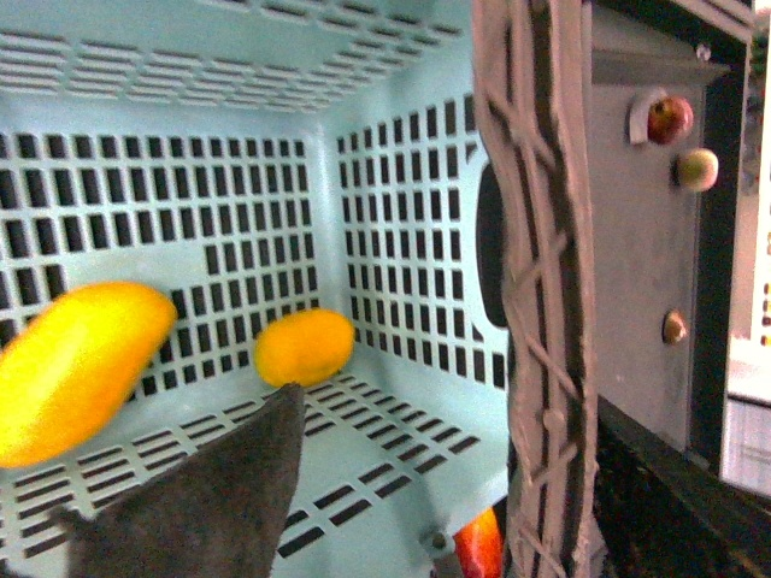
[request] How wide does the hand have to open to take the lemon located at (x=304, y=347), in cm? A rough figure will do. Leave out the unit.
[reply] 8
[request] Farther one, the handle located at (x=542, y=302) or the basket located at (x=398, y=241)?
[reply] basket
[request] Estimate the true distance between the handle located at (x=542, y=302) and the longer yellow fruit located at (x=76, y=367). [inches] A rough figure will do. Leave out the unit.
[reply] 10
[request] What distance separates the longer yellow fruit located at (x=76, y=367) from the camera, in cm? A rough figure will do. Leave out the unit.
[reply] 26
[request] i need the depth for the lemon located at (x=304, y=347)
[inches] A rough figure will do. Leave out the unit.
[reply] 14
